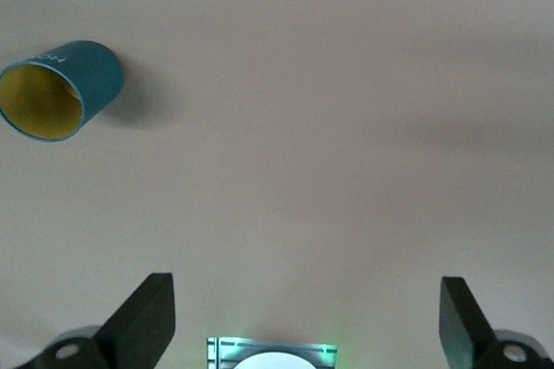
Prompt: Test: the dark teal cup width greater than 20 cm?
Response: nope

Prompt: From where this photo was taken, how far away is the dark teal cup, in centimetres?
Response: Depth: 47.4 cm.

